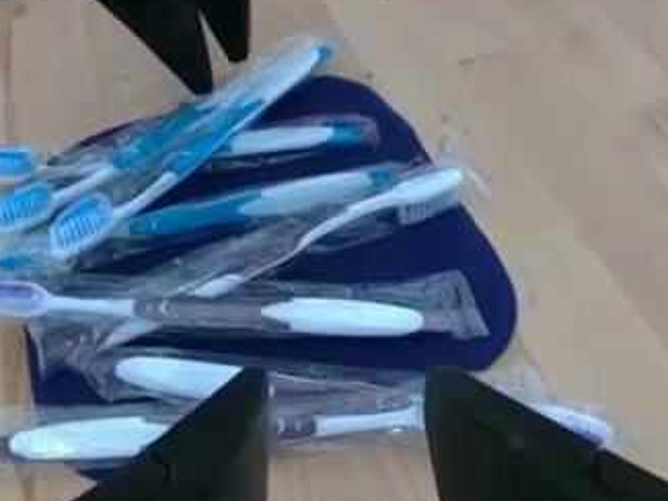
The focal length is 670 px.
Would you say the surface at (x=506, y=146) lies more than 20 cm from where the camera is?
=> Yes
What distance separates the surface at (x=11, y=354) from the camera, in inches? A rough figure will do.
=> 10 in
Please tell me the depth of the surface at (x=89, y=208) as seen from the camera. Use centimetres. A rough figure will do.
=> 28 cm
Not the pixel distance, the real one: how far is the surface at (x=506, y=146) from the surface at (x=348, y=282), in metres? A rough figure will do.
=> 0.11 m
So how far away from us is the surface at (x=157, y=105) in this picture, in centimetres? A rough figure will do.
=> 35 cm
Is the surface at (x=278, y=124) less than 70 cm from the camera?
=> Yes
